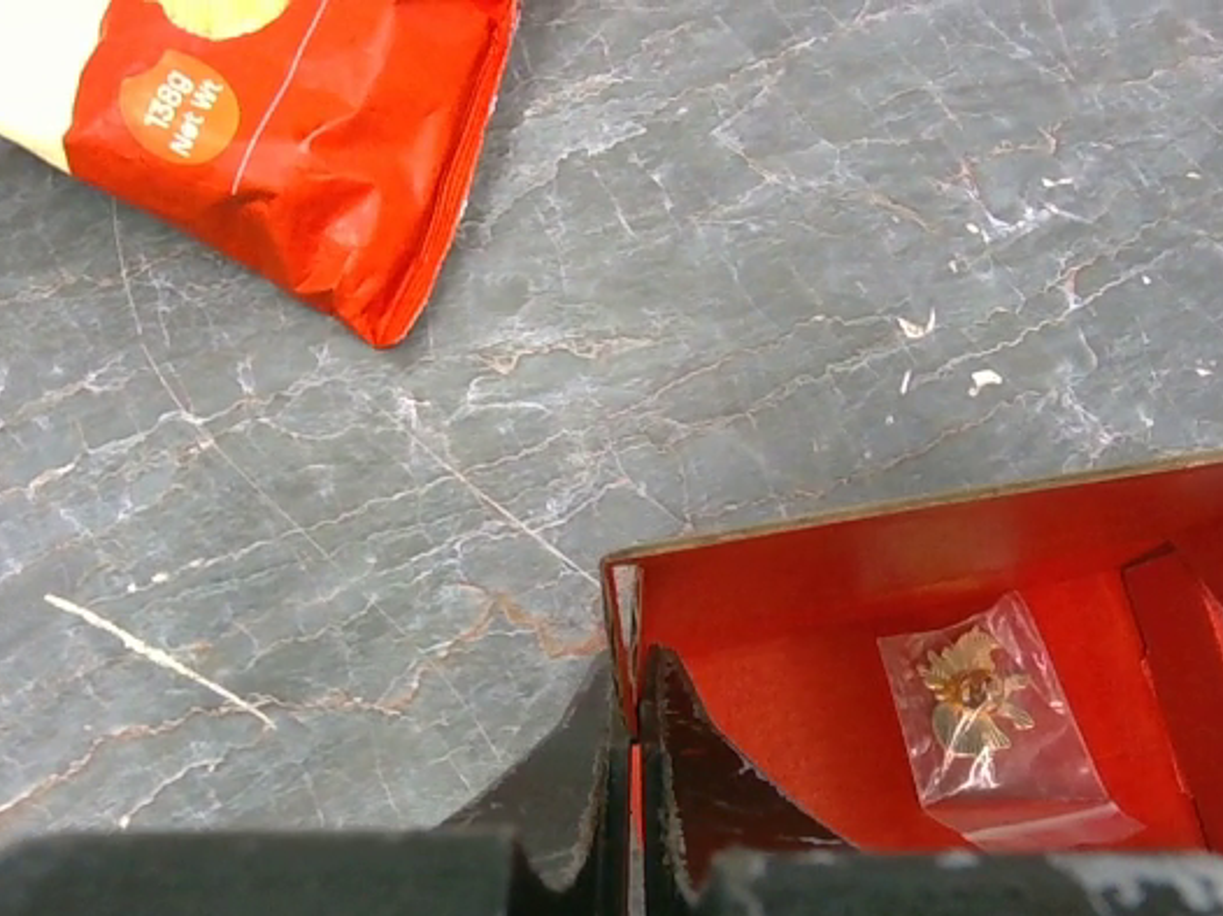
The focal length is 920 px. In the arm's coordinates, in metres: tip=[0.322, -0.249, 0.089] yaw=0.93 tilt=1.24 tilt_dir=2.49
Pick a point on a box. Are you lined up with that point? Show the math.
Box: pixel (800, 698)
Spot straight below the gripper: (630, 755)
Error right in the picture ≈ 0.040 m
Error up in the picture ≈ 0.011 m
Picture right, in the arm's axes = (cos(yaw), sin(yaw)) = (cos(0.93), sin(0.93)) = (0.598, 0.802)
Picture up, in the arm's axes = (-sin(yaw), cos(yaw)) = (-0.802, 0.598)
Move = error right × picture right + error up × picture up = 0.040 × (0.598, 0.802) + 0.011 × (-0.802, 0.598) = (0.015, 0.039) m
Target = tip + move = (0.322, -0.249) + (0.015, 0.039) = (0.337, -0.210) m
Length of the move = √(0.015² + 0.039²) = 0.042 m
Lined up (within 0.02 m)? 0.042 ≥ 0.02, so no
